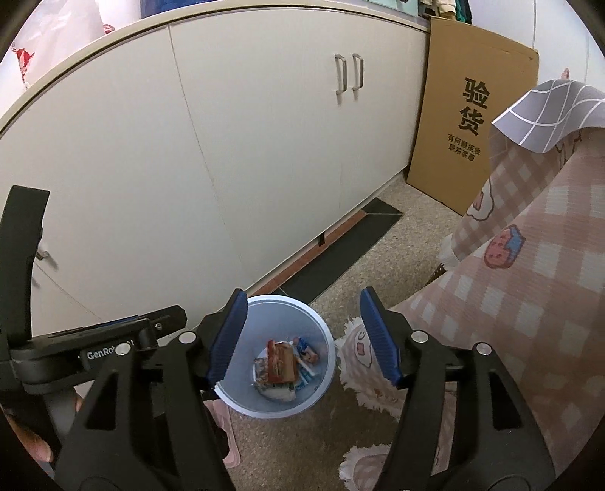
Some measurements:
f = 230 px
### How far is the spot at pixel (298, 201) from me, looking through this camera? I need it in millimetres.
628 mm from the camera.

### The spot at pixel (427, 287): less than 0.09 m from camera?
No

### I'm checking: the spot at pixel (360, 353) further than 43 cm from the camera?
No

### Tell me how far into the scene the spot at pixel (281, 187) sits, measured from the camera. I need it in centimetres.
55.2 cm from the camera.

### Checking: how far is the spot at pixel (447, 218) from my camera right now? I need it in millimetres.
About 910 mm.

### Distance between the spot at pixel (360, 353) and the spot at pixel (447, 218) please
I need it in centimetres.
It's about 91.8 cm.

